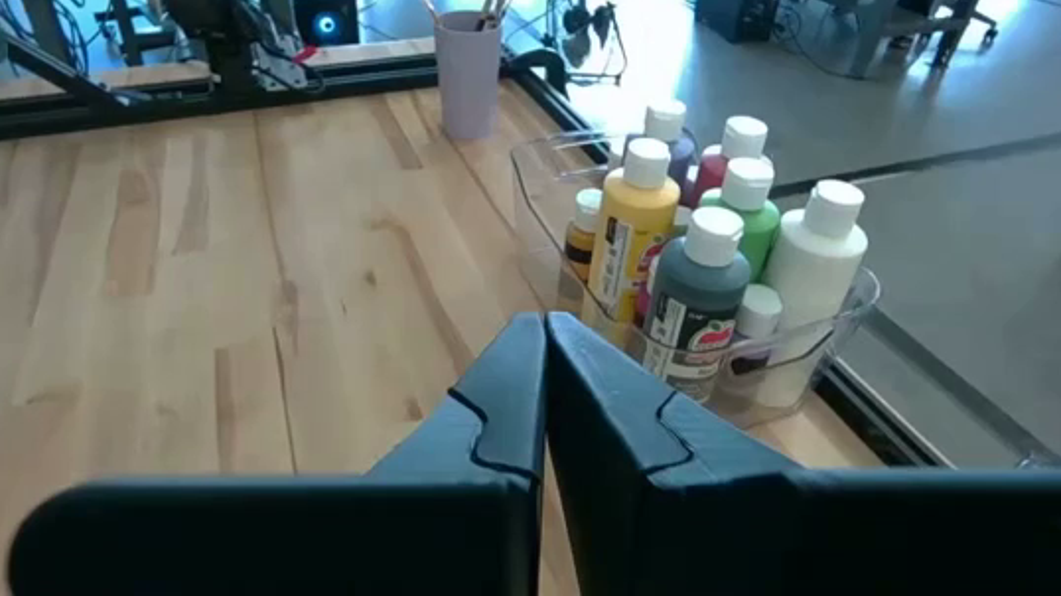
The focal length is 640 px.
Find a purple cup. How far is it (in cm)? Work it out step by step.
Position in the image: (468, 50)
Edge pixels: (467, 10), (467, 139)
Span in the image = 139 - 10 = 129 px
Real span ≈ 14.3 cm
Distance = focal length · real span / span in the image = 640 · 14.3 / 129 = 70.9 cm
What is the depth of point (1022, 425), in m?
1.460
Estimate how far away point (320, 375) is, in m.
0.458
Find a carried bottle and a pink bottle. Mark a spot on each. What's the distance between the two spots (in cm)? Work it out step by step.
Carried bottle: pixel (705, 269), depth ≈ 34.1 cm
Pink bottle: pixel (744, 135), depth ≈ 41.9 cm
Difference in the image plane ≈ 9.9 cm
Depth difference = 41.9 - 34.1 = 7.8 cm
Straight-line distance = √(difference in the image plane² + depth difference²) = √(9.9² + 7.8²) = 12.6 cm
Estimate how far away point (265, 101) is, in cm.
80.1
